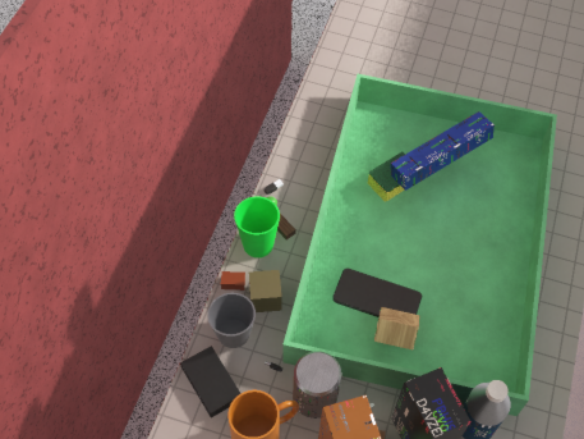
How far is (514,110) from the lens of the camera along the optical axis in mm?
1599

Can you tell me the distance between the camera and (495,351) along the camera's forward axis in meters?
1.398

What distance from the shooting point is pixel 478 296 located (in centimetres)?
145.5

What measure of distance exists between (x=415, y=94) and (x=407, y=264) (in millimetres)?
362

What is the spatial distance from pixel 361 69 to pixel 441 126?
218 mm

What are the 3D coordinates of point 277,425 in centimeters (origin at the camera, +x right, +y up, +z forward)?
(-2.1, -31.0, 123.3)

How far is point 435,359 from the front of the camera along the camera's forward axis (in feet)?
4.557

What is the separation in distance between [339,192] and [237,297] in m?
0.323

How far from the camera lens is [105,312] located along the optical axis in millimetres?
1738

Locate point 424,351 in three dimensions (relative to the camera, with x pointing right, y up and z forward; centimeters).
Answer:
(22.8, -22.6, 139.6)

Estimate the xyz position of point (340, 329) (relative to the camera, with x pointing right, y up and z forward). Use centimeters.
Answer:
(8.4, -19.0, 141.6)

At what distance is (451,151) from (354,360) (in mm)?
454

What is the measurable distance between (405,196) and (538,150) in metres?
0.300

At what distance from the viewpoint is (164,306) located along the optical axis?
2148 millimetres

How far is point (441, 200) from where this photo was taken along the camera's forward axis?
5.130 ft

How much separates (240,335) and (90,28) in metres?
0.542

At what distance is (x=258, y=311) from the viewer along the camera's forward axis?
1433 mm

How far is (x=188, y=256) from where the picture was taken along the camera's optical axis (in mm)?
2240
